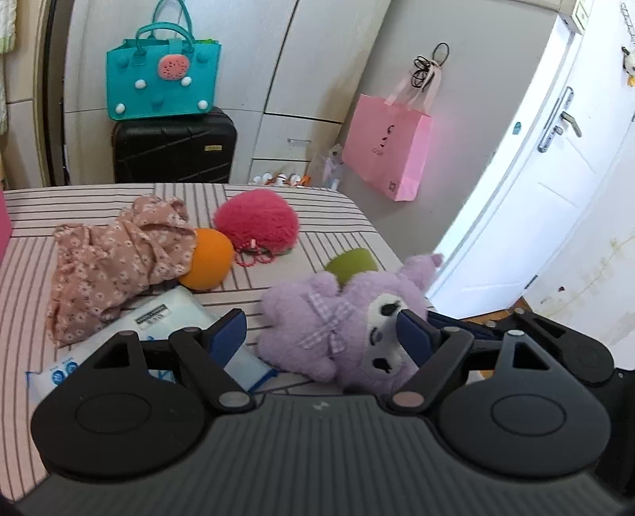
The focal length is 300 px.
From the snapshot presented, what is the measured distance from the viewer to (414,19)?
772mm

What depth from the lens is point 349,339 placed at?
15.5cm

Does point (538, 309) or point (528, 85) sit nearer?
point (528, 85)

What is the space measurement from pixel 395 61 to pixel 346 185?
0.518m

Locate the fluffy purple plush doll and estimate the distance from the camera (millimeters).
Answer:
(341, 321), 158 millimeters

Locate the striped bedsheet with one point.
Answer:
(23,285)

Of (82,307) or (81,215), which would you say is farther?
(81,215)

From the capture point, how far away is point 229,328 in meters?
0.115

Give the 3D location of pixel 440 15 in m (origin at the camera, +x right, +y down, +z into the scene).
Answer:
(0.386, -0.733, 0.674)

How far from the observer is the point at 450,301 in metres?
1.055

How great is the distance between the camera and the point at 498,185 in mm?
681

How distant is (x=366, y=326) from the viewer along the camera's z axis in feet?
0.509

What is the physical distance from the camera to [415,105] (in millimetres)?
785

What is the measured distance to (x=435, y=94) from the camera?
2.436ft

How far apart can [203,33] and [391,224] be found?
2.819 feet

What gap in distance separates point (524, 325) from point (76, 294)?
0.258 meters

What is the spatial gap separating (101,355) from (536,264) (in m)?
1.562

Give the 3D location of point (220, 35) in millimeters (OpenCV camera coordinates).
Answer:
(-301, -638, 700)

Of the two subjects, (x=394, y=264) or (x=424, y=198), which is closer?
(x=394, y=264)
